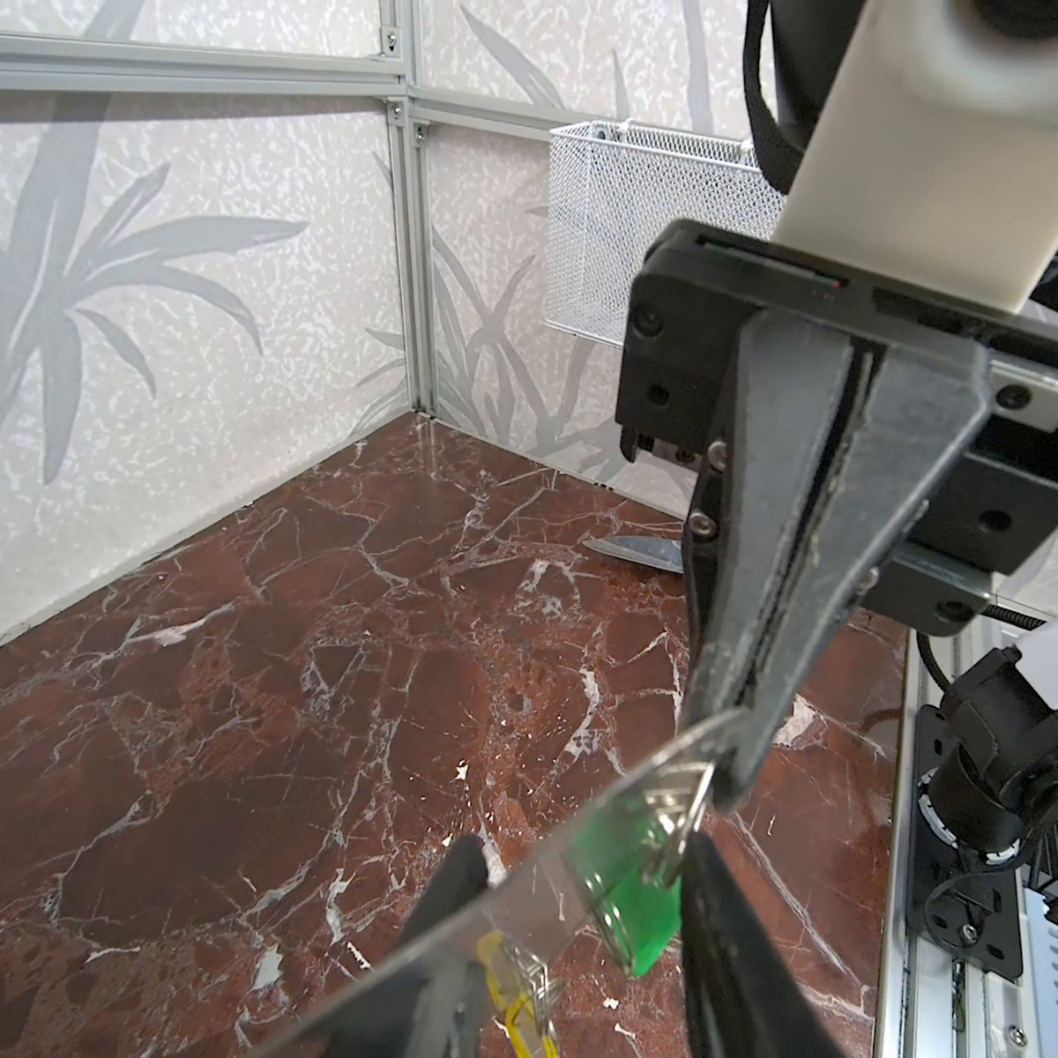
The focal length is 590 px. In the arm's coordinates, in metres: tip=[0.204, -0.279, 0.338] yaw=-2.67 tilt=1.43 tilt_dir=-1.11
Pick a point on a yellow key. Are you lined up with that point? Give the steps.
Yellow key: pixel (519, 994)
Where the gripper would land if lowered straight down: (579, 870)
Offset right in the image ≈ -0.009 m
Offset up in the image ≈ -0.015 m
Image right, in the arm's axes = (cos(yaw), sin(yaw)) = (cos(-2.67), sin(-2.67)) = (-0.891, -0.454)
Image up, in the arm's axes = (-sin(yaw), cos(yaw)) = (0.454, -0.891)
Move = offset right × image right + offset up × image up = -0.009 × (-0.891, -0.454) + (-0.015) × (0.454, -0.891) = (0.001, 0.017) m
Goal = tip + move = (0.204, -0.279) + (0.001, 0.017) = (0.205, -0.262) m
Length of the move = √(0.001² + 0.017²) = 0.017 m
Lined up (within 0.02 m)? 0.017 < 0.02, so yes
